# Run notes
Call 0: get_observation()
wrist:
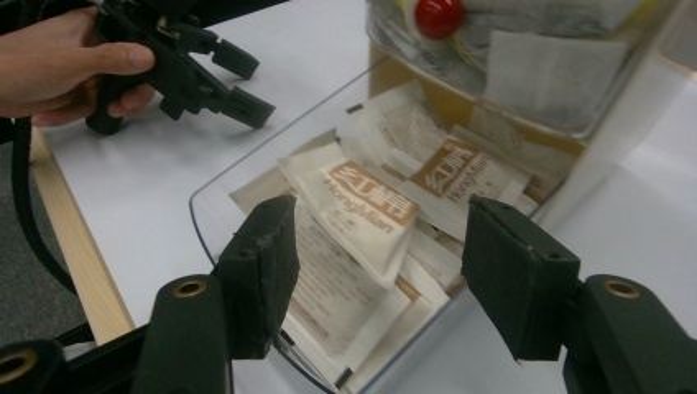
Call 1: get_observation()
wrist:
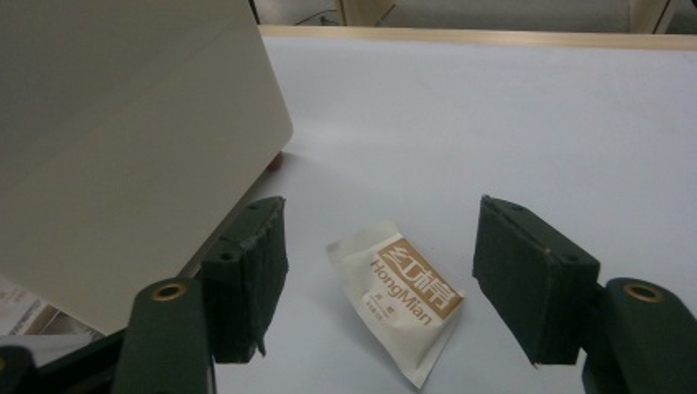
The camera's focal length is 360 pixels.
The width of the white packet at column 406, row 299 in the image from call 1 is 4.0 centimetres.
